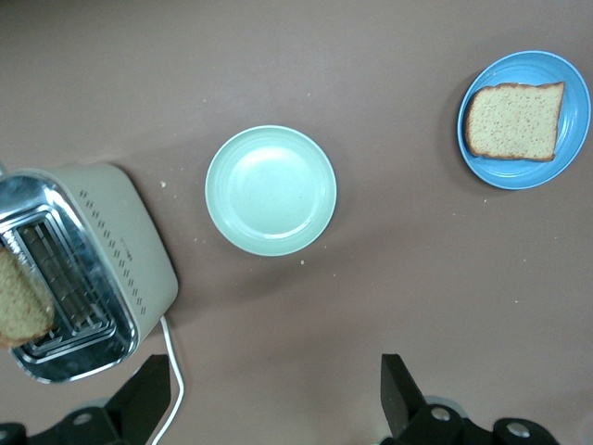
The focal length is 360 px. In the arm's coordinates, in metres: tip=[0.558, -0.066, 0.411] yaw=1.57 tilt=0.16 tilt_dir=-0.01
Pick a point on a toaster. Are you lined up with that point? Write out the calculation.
Toaster: at (77, 226)
Spot straight below the gripper: (292, 201)
Error right in the image ≈ -0.234 m
Error up in the image ≈ 0.010 m, after correcting for the viewing angle (in raw pixels, the point is below the landing spot)
Image right, in the arm's axes = (cos(yaw), sin(yaw)) = (cos(1.57), sin(1.57)) = (0.001, 1.000)
Image up, in the arm's axes = (-sin(yaw), cos(yaw)) = (-1.000, 0.001)
Move = error right × image right + error up × image up = -0.234 × (0.001, 1.000) + 0.010 × (-1.000, 0.001) = (-0.010, -0.234) m
New position = tip + move = (0.558, -0.066) + (-0.010, -0.234) = (0.548, -0.300) m
Length of the move = √((-0.010)² + (-0.234)²) = 0.234 m
Lined up (within 0.02 m)? 0.234 ≥ 0.02, so no
